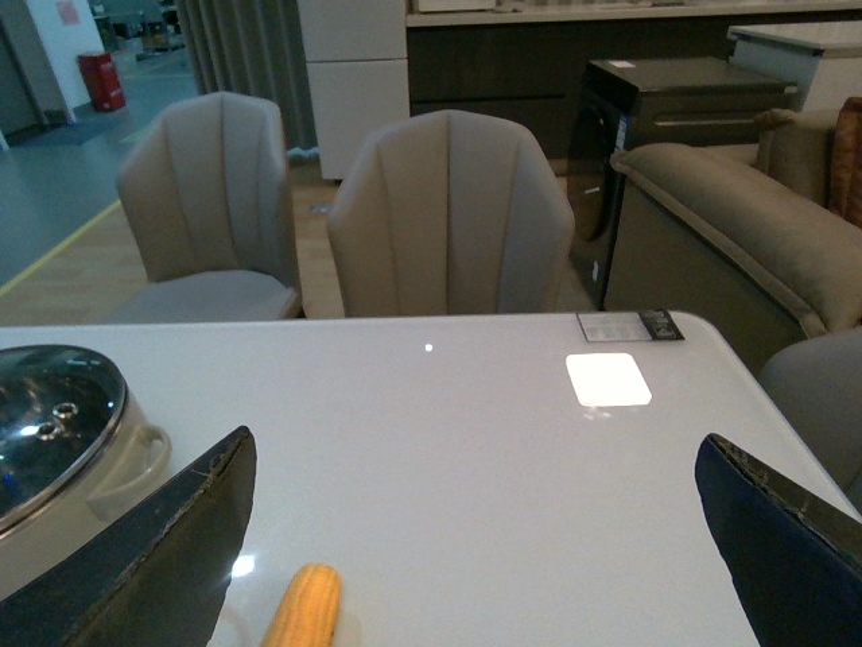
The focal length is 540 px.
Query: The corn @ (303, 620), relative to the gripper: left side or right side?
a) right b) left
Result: b
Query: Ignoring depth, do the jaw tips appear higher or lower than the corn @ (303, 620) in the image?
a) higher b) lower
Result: a
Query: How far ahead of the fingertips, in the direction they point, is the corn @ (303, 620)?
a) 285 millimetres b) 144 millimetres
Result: b
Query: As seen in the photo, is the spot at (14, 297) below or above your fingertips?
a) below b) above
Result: b
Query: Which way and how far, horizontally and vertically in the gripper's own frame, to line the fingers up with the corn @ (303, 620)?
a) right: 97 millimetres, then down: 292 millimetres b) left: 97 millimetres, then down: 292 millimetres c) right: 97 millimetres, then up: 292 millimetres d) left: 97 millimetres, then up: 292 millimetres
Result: b
